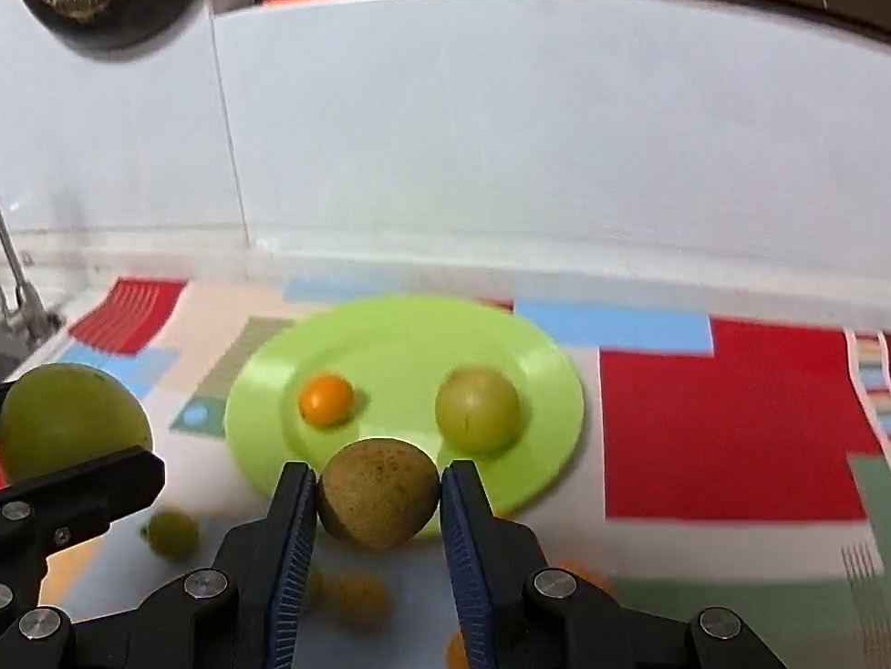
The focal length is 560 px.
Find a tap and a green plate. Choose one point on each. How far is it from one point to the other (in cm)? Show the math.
Tap: at (27, 313), depth ≈ 47.6 cm
Green plate: at (397, 346), depth ≈ 40.1 cm
Gap in the image plane ≈ 35.8 cm
Depth gap = 47.6 − 40.1 = 7.5 cm
Straight-line distance = √(gap in the image plane² + depth gap²) = √(35.8² + 7.5²) = 36.6 cm
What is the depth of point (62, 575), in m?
0.254
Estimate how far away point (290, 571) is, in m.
0.083
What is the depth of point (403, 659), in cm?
21.4
